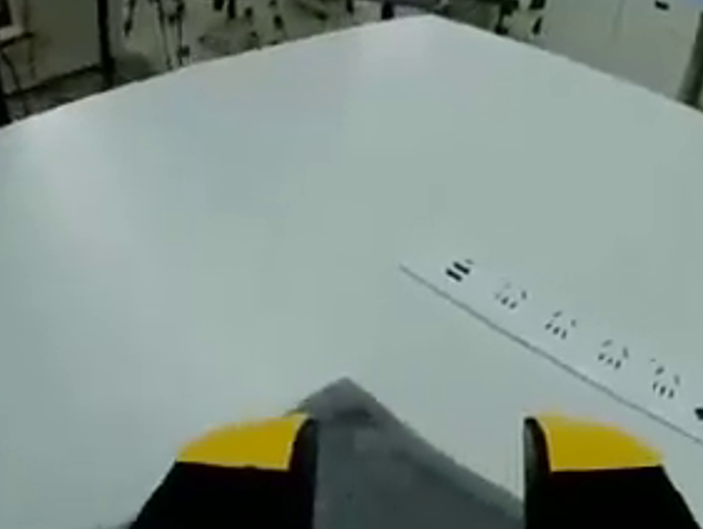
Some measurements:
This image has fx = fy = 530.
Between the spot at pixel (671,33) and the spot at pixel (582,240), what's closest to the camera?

spot at pixel (582,240)

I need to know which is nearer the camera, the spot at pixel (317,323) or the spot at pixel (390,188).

spot at pixel (317,323)

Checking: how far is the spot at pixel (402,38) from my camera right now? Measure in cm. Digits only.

80.0

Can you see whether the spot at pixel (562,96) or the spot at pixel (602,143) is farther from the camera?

spot at pixel (562,96)

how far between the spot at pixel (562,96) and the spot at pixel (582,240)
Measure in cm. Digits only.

34.2

